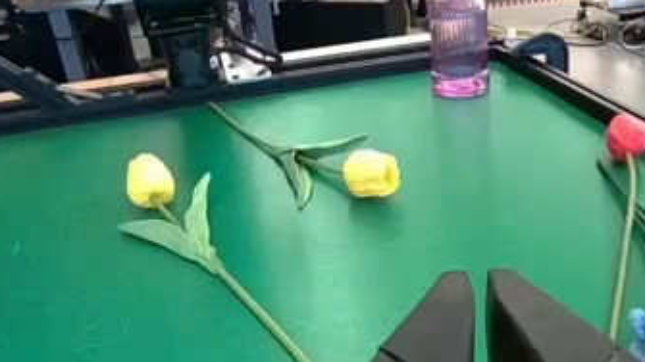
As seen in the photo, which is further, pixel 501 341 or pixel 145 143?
pixel 145 143

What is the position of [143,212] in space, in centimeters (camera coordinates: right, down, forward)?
(-13.5, 2.5, 50.4)

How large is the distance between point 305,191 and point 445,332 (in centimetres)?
42.8

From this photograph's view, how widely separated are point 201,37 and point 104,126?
14.1 centimetres

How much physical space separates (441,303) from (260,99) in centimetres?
64.5

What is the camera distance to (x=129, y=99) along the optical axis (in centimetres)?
71.6

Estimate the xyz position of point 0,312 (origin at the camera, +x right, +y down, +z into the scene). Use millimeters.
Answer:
(-193, 81, 406)

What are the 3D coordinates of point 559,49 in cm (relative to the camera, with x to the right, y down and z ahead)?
(29.0, -16.2, 73.6)

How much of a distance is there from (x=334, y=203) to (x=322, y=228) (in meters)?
0.04

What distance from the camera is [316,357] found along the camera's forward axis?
0.34m

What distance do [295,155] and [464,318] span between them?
48.0 cm

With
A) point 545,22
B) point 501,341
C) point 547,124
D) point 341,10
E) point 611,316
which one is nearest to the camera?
point 501,341

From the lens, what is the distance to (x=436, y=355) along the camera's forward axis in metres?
0.07

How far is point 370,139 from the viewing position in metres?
0.59

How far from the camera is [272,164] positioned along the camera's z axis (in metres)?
0.56

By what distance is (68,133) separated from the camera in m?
0.67

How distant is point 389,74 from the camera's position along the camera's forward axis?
772mm

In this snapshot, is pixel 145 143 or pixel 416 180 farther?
pixel 145 143

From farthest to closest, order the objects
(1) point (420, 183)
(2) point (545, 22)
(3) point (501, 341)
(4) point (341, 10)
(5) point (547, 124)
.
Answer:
(2) point (545, 22) → (4) point (341, 10) → (5) point (547, 124) → (1) point (420, 183) → (3) point (501, 341)

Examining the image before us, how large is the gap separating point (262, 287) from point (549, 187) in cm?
23.5

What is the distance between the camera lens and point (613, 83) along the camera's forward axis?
2.92 m

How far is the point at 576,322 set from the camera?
78 millimetres

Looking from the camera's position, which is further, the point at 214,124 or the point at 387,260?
the point at 214,124
